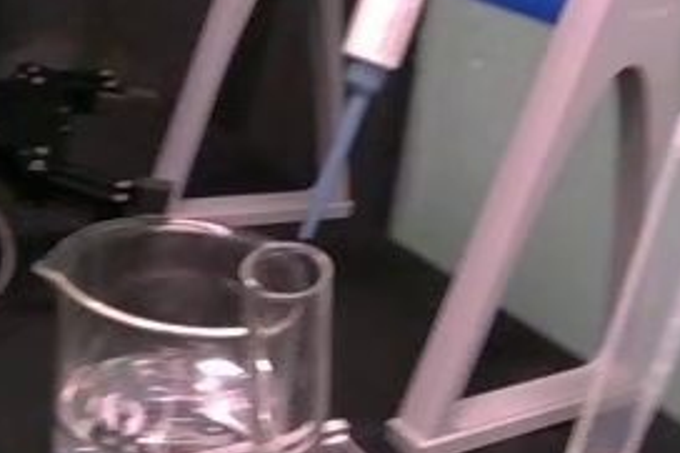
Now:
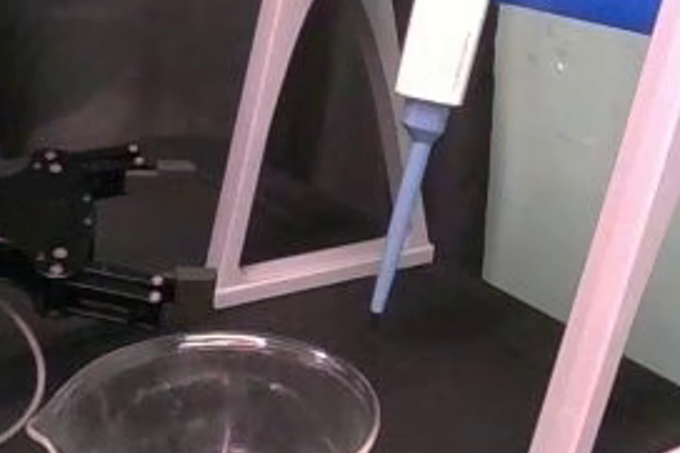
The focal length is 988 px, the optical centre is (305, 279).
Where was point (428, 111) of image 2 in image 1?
[368, 71]
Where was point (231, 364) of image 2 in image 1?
[197, 244]
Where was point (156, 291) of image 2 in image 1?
[121, 193]
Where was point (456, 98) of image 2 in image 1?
[393, 63]
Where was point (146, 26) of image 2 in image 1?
out of view
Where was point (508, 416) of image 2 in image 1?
[404, 346]
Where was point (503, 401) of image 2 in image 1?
[400, 334]
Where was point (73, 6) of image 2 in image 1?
out of view
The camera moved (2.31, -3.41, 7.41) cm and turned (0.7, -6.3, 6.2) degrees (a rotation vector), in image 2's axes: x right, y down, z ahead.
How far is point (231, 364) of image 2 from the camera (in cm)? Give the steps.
Match in image 1: (197, 244)
Lens distortion: small
With the camera's turn undone = (197, 244) rotated by (-0.7, 6.3, -6.2) degrees = (303, 262)
Parallax in y = 262 - 364 = -102 px
Pixels from centre = 262 - 279 = -17 px
Depth = (focal length × move down - pixels from centre × move ahead) / parallax = (988 × (-3.41) - (-17) × 7.41) / (-102) = (-3369.08 - (-125.97)) / (-102) = -3243.11 / (-102) = 31.8 cm
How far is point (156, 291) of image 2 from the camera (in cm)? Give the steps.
Match in image 1: (121, 193)
Lens distortion: small
With the camera's turn undone = (121, 193) rotated by (-0.7, 6.3, -6.2) degrees = (224, 221)
Parallax in y = 221 - 291 = -70 px
Pixels from centre = 221 - 279 = -58 px
Depth = (focal length × move down - pixels from centre × move ahead) / parallax = (988 × (-3.41) - (-58) × 7.41) / (-70) = (-3369.08 - (-429.78)) / (-70) = -2939.3 / (-70) = 42.0 cm
